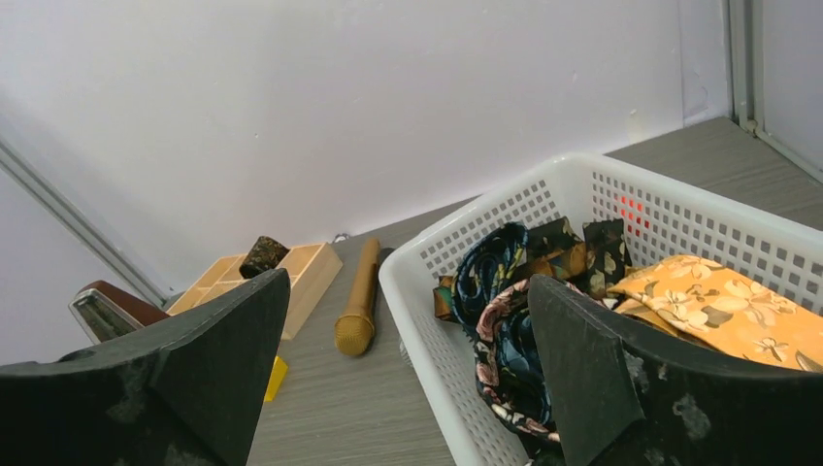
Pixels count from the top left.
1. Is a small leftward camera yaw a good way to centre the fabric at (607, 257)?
no
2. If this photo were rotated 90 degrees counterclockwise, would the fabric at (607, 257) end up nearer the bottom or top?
top
